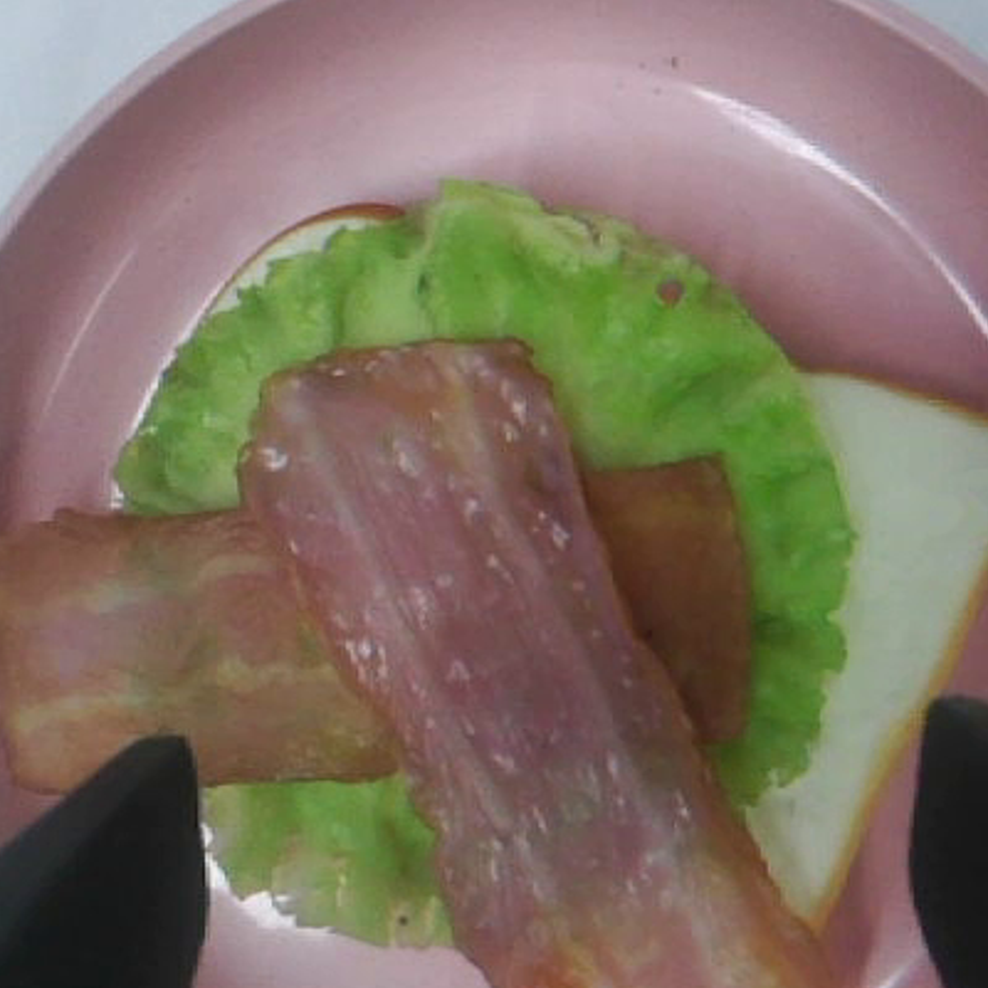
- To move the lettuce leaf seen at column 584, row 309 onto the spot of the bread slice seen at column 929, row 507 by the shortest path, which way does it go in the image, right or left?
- right
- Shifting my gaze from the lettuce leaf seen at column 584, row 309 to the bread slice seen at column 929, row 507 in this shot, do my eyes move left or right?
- right
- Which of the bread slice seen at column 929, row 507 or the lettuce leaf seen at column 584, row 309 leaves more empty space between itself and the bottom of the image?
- the lettuce leaf
